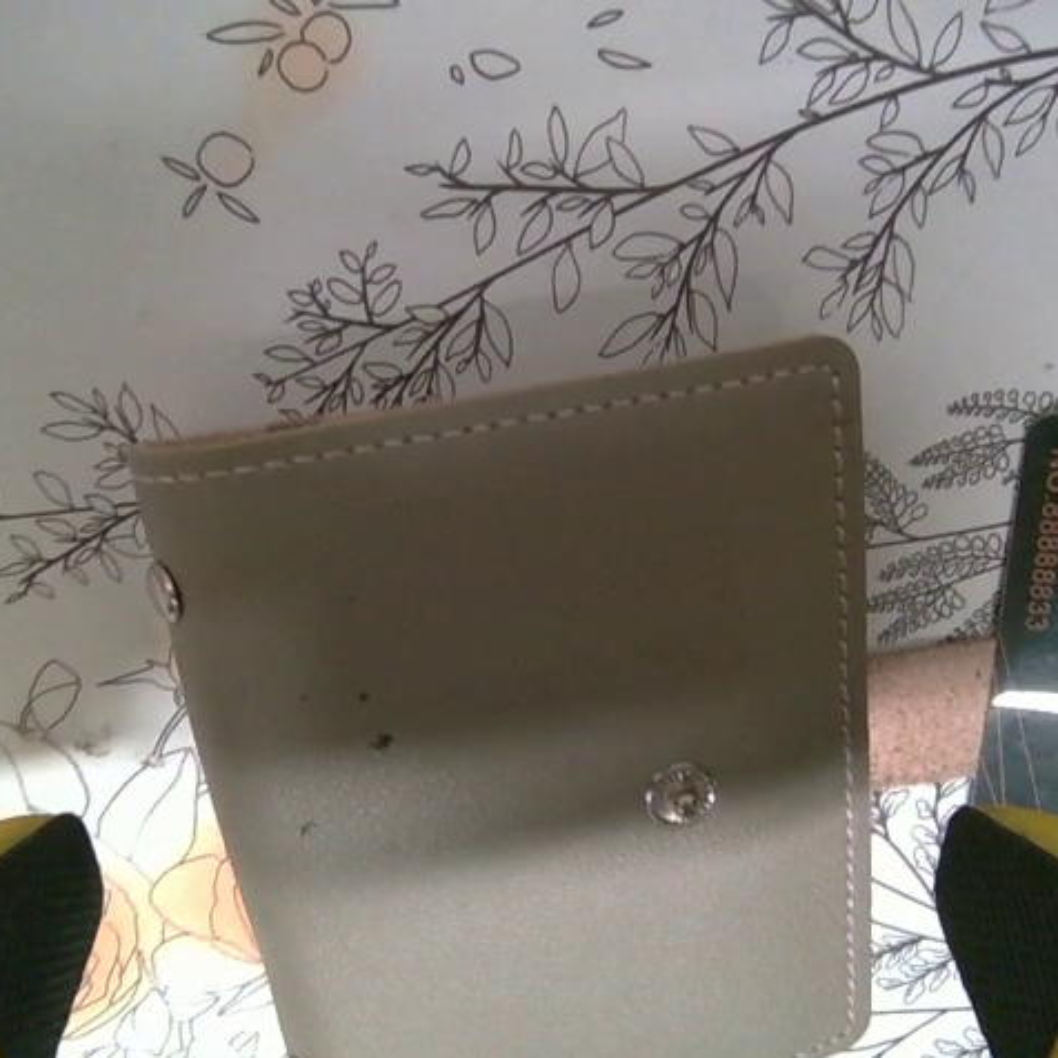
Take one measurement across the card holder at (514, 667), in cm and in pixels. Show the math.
Real size ≈ 8.0 cm
Opposite edges: (215, 796), (864, 691)
Size in the image = √((864 - 215)² + (796 - 691)²) = 657 px
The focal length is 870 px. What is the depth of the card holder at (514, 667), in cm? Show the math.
Distance = focal length × real size / size in the image = 870 × 8.0 / 657 = 10.6 cm
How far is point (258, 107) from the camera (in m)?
0.093
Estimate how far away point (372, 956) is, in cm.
11.0
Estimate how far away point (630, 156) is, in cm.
9.7
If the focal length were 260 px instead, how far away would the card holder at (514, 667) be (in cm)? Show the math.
Distance = focal length × real size / size in the image = 260 × 8.0 / 657 = 3.2 cm
